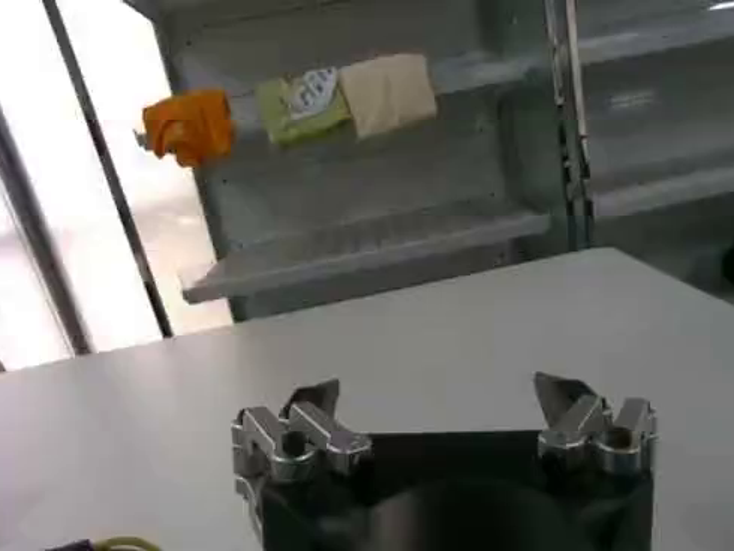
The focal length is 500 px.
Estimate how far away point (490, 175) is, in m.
1.539
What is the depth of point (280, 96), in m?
1.096
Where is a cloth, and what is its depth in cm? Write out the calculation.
Pixel: (387, 87)
Edges: (349, 103), (431, 83)
Span in the image = √((431 − 349)² + (103 − 83)²) = 84 px
Physical span ≈ 18.7 cm
Depth = focal length × physical span / span in the image = 500 × 18.7 / 84 = 111.3 cm
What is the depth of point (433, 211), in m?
1.480
